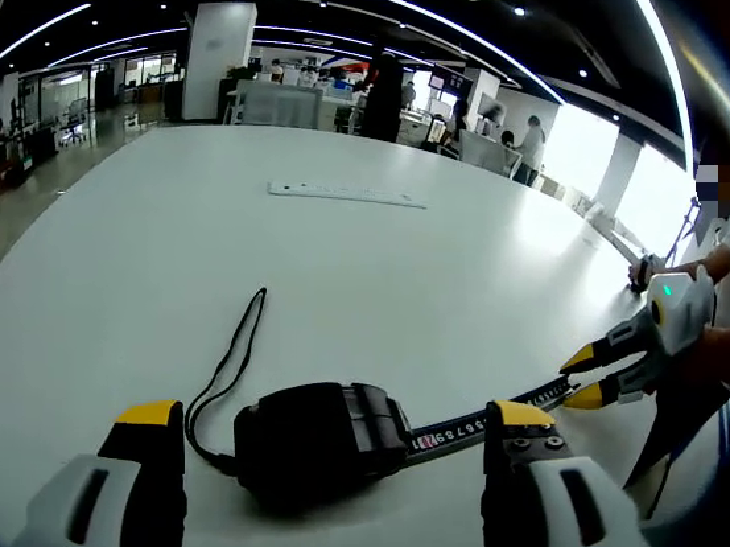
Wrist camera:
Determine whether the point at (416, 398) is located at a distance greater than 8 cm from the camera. Yep
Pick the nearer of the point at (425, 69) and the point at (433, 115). The point at (433, 115)
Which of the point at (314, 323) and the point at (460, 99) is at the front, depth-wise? The point at (314, 323)
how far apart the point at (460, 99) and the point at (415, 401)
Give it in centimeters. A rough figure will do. 386 cm
